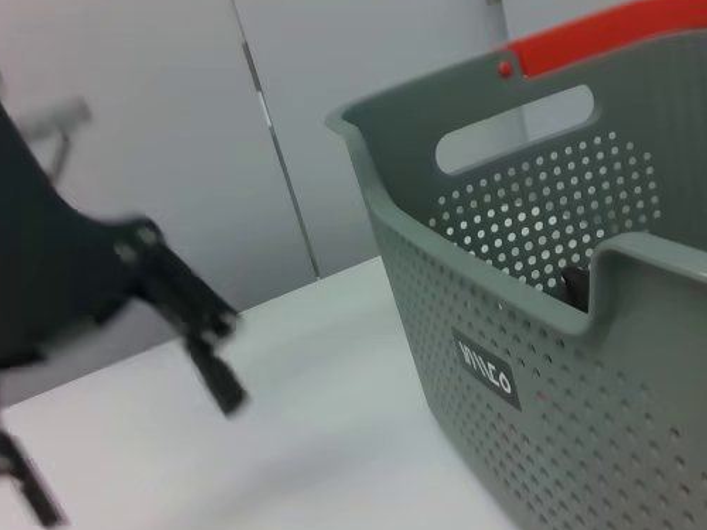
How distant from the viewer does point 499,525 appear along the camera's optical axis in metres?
0.422

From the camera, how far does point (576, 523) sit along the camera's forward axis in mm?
330

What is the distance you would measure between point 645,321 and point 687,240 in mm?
370

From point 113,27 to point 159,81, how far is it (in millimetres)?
57

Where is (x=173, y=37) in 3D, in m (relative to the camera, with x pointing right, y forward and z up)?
(-0.157, 0.756, 0.199)

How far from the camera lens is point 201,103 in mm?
778

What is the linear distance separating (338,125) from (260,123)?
14.70 inches

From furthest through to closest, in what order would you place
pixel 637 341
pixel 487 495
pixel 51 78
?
pixel 51 78 > pixel 487 495 > pixel 637 341

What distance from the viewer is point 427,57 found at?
803mm

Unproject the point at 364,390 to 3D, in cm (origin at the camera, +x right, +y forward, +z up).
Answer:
(0.7, 57.7, -8.5)

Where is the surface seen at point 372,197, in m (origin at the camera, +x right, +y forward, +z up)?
(0.009, 0.416, 0.033)

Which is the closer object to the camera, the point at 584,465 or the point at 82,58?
the point at 584,465

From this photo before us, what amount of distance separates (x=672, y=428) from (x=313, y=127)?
605 mm

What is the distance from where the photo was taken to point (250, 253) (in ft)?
2.733

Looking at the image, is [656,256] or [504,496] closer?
[656,256]

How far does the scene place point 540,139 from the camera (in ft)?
1.754

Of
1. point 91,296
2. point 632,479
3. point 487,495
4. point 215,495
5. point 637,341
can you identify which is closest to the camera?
point 637,341

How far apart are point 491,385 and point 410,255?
0.074 meters

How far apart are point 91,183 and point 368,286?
0.269 m

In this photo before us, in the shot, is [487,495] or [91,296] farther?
[487,495]

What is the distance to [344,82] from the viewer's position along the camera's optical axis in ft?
2.621

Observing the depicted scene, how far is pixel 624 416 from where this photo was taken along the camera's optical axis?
0.864 ft

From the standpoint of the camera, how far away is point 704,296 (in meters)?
0.201
